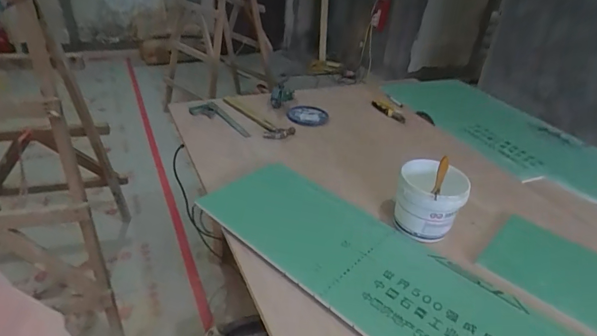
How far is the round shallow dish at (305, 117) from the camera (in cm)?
150.3
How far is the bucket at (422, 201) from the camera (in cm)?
94.7
